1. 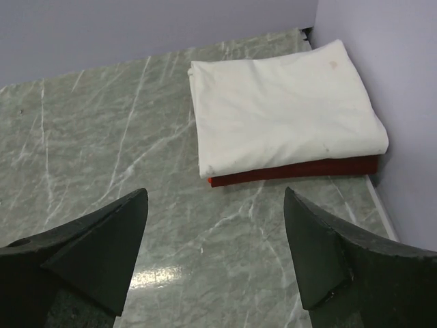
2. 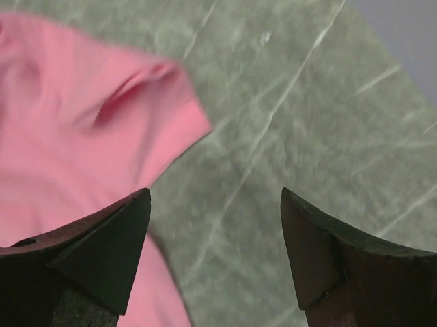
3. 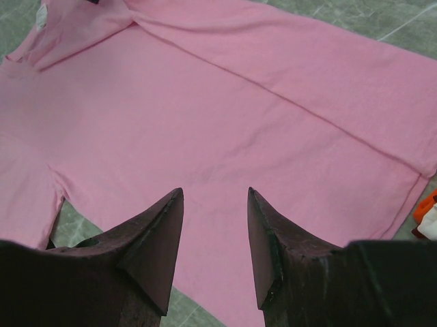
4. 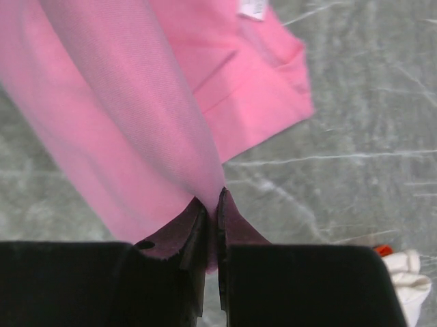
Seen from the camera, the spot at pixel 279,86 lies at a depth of 262 millimetres.
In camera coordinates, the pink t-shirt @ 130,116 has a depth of 123 millimetres.
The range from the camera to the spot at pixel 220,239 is 82 millimetres.
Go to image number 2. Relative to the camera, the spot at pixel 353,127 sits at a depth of 277 millimetres.
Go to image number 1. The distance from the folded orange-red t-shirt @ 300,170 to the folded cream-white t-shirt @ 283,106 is 101 millimetres.
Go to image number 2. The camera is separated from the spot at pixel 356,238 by 80 millimetres.
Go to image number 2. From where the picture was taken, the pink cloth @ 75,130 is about 219 millimetres away.
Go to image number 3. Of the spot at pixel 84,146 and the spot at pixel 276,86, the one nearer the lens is the spot at pixel 276,86.
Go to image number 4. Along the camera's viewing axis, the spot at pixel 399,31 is 279 millimetres out.
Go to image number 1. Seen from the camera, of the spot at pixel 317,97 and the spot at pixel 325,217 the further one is the spot at pixel 317,97.
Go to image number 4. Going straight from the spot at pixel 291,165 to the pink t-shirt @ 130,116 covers 213 millimetres.
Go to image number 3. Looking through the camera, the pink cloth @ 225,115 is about 336 millimetres away.
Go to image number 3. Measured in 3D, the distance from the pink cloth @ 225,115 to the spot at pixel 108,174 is 189 millimetres.
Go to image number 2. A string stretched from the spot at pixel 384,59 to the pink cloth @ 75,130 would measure 308 millimetres.
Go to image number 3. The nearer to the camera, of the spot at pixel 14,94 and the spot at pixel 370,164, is the spot at pixel 370,164.
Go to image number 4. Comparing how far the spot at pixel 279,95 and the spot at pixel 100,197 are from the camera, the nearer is the spot at pixel 100,197.
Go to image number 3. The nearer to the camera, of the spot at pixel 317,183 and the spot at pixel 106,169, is the spot at pixel 317,183.
